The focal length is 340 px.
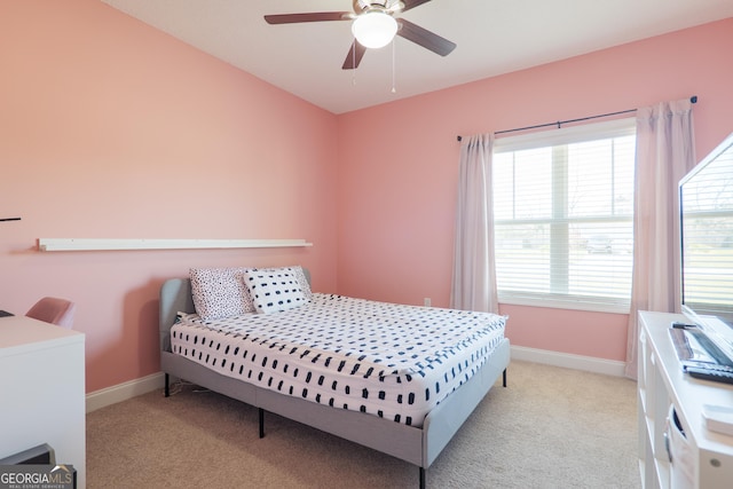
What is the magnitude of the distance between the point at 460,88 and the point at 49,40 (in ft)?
10.9

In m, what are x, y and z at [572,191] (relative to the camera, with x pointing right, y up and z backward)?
(1.88, 0.48, -3.11)

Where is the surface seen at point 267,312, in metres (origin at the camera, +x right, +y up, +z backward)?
(-0.80, -0.55, -2.76)

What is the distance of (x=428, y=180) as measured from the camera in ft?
12.5

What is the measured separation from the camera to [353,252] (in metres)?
4.36

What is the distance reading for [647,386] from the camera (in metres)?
1.53

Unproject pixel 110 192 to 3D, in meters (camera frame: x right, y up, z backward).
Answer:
(-1.81, 0.36, -2.40)

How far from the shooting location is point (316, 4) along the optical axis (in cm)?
233

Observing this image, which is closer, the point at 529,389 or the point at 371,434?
the point at 371,434

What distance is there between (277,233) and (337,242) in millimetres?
1015

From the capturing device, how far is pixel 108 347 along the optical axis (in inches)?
94.5

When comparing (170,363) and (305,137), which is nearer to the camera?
(170,363)

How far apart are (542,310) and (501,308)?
1.22 ft

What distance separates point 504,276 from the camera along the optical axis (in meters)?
3.42

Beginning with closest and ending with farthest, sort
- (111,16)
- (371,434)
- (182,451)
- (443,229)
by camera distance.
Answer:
(371,434)
(182,451)
(111,16)
(443,229)

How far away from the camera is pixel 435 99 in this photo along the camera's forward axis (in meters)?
3.74

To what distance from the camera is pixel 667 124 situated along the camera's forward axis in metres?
2.66

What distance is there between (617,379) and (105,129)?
4.37m

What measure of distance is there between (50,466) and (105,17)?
8.96 ft

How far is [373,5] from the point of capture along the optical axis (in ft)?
5.96

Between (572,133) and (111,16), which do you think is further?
(572,133)

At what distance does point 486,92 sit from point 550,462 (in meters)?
3.17

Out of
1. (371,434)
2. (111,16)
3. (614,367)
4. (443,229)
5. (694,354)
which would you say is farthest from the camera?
(443,229)
